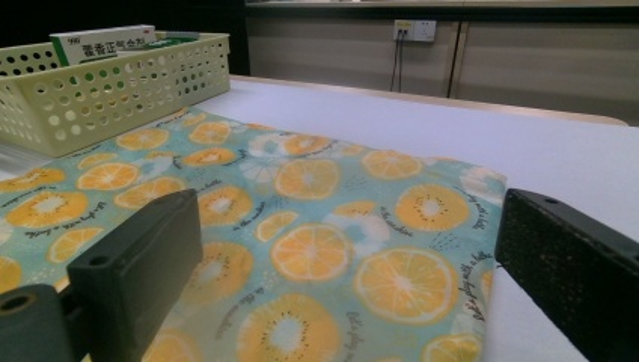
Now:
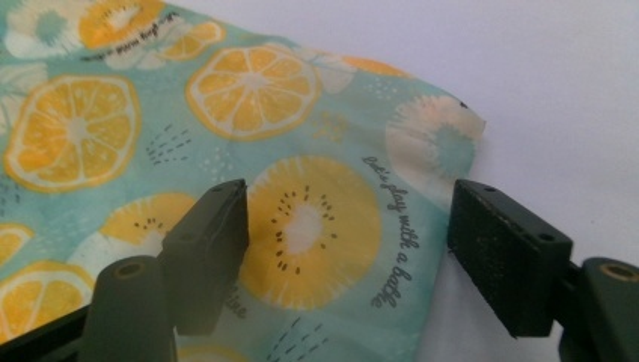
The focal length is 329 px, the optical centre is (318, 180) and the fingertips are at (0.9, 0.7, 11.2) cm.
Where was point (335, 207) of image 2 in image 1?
[443, 201]
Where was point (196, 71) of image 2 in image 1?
[361, 157]
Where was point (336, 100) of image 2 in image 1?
[432, 167]
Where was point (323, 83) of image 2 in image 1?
[424, 162]
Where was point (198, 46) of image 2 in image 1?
[356, 150]
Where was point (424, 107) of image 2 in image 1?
[475, 170]
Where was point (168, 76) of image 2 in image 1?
[348, 159]
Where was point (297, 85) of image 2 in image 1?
[412, 162]
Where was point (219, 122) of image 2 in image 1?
[379, 174]
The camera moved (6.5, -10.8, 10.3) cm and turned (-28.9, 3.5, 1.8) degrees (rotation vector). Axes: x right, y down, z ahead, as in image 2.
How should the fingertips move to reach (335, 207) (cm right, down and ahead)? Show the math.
In image 1: (443, 201)
Lens distortion: small
With the camera's turn undone = (443, 201) rotated by (28.9, -3.5, -1.8) degrees = (430, 22)
Parallax in y = 22 − 207 = -185 px
Pixels from centre = 22 − 180 = -158 px
Depth = (focal length × move down − pixels from centre × move ahead) ÷ parallax = (329 × (-10.8) − (-158) × 10.3) ÷ (-185) = (-3553.2 − (-1627.4)) ÷ (-185) = -1925.8 ÷ (-185) = 10.4 cm
Right of the camera = (x − centre x) × depth ÷ focal length = (335 − 318) × 10.4 ÷ 329 = 0.5 cm
Down from the camera = (y − centre y) × depth ÷ focal length = (207 − 180) × 10.4 ÷ 329 = 0.9 cm
From the fingertips = (right, down, depth) − fingertips = (0.5, 0.9, 10.4) − (0.9, 0.7, 11.2) = (-0.4, 0.2, -0.8) cm
Between the fingers? yes
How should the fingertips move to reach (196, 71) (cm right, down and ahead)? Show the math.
In image 1: (361, 157)
Lens distortion: small
With the camera's turn undone = (361, 157) rotated by (28.9, -3.5, -1.8) degrees = (343, -33)
Parallax in x = 343 − 196 = 147 px
Pixels from centre = 343 − 318 = 25 px
Depth = (focal length × move right − pixels from centre × move ahead) ÷ parallax = (329 × 6.5 − 25 × 10.3) ÷ 147 = (2138.5 − 257.5) ÷ 147 = 1881 ÷ 147 = 12.8 cm
Right of the camera = (x − centre x) × depth ÷ focal length = (196 − 318) × 12.8 ÷ 329 = -4.7 cm
Down from the camera = (y − centre y) × depth ÷ focal length = (71 − 180) × 12.8 ÷ 329 = -4.2 cm
From the fingertips = (right, down, depth) − fingertips = (-4.7, -4.2, 12.8) − (0.9, 0.7, 11.2) = (-5.6, -4.9, 1.6) cm
Between the fingers? no
